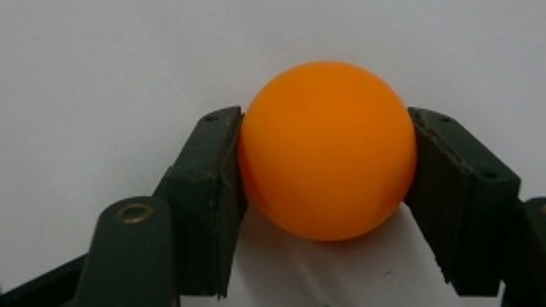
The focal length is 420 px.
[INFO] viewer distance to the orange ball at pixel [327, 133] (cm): 7
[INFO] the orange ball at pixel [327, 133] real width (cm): 3
